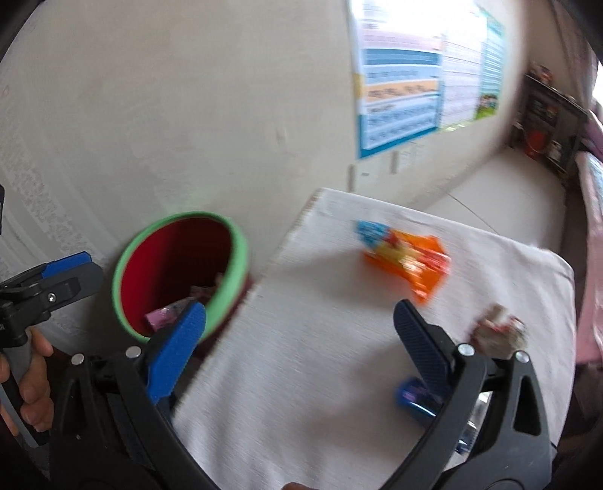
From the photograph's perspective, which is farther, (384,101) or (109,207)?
(384,101)

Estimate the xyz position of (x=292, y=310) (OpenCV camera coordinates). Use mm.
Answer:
(-9, 88, 269)

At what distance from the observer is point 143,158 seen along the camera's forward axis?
0.986ft

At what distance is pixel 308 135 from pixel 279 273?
29.5 cm

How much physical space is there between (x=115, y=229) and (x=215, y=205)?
8.39 inches

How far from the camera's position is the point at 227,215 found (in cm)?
46.6

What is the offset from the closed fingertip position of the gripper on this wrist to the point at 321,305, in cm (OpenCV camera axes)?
(2.5, 4.5, 13.9)

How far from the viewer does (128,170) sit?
29.6 cm

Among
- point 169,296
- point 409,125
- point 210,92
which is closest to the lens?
point 210,92

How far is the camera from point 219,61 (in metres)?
0.27

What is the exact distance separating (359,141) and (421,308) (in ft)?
1.39

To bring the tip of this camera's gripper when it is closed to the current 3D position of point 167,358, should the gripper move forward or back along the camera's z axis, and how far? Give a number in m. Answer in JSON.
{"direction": "back", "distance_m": 0.061}

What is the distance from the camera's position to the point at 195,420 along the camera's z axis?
0.18 m

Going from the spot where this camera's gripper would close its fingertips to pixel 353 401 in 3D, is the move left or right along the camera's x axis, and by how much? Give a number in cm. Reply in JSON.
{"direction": "right", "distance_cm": 5.4}

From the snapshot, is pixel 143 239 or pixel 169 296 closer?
pixel 143 239

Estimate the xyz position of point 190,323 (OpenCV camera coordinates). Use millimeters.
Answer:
(-49, 40, 92)

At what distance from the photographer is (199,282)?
48.4 centimetres

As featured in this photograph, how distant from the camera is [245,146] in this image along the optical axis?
39.1cm

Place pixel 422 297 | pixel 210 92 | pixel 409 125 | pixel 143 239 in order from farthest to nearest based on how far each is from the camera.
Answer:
pixel 409 125
pixel 143 239
pixel 210 92
pixel 422 297

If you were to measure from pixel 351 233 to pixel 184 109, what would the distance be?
325 mm

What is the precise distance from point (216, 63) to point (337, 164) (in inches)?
14.06

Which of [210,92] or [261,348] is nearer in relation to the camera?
[261,348]

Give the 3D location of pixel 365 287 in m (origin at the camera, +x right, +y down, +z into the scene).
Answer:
(0.081, 0.063, 0.275)

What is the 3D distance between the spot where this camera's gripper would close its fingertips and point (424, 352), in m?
0.07

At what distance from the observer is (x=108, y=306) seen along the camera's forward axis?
41.0cm

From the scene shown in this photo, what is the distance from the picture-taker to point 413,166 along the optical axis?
708mm

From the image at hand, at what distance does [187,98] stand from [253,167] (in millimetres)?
188
